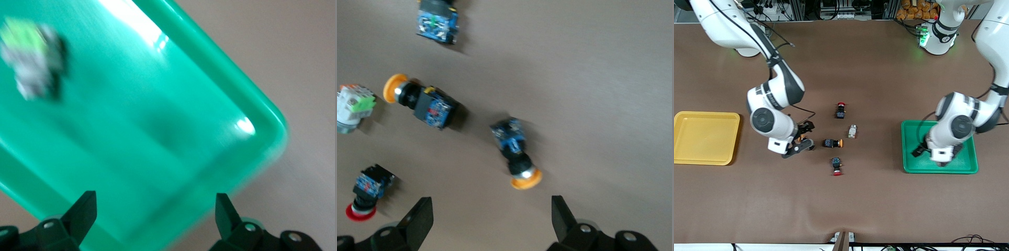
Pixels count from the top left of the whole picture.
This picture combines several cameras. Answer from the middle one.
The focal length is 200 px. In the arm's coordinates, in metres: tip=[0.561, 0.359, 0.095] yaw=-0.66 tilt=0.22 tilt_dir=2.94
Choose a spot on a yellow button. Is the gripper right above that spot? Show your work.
Yellow button: pixel (516, 151)
Going straight down, the gripper lands at: (507, 165)
Error right in the image ≈ 0.010 m
Error up in the image ≈ 0.019 m
Image right, in the arm's axes = (cos(yaw), sin(yaw)) = (cos(-0.66), sin(-0.66)) = (0.790, -0.613)
Image up, in the arm's axes = (-sin(yaw), cos(yaw)) = (0.613, 0.790)
Move = error right × image right + error up × image up = 0.010 × (0.790, -0.613) + 0.019 × (0.613, 0.790) = (0.020, 0.009) m
Goal = tip + move = (0.561, 0.359) + (0.020, 0.009) = (0.581, 0.368) m
Distance to move = √(0.020² + 0.009²) = 0.022 m
Lined up (within 0.02 m)? 0.022 ≥ 0.02, so no
